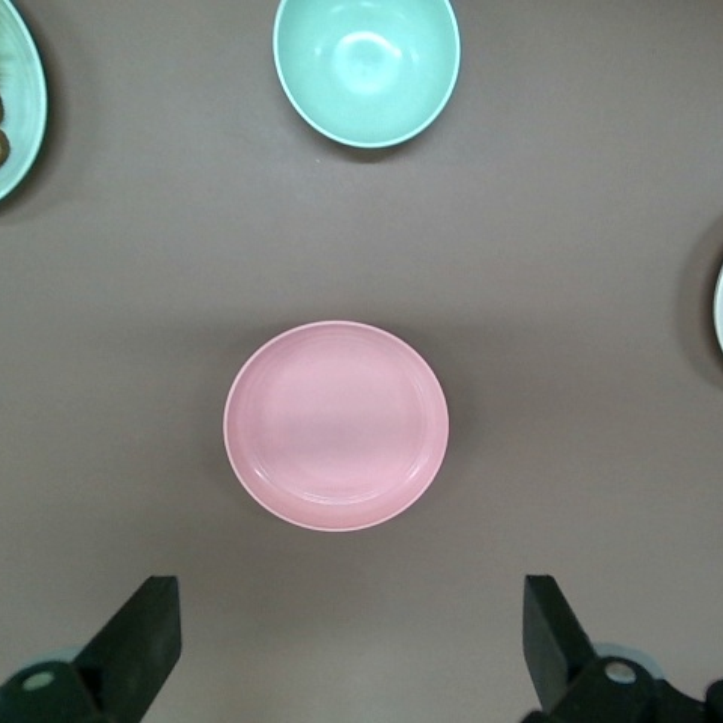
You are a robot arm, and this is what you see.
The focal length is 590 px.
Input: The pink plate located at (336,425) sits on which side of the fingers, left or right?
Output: left
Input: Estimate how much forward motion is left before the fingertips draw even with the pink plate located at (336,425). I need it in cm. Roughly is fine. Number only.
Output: 37
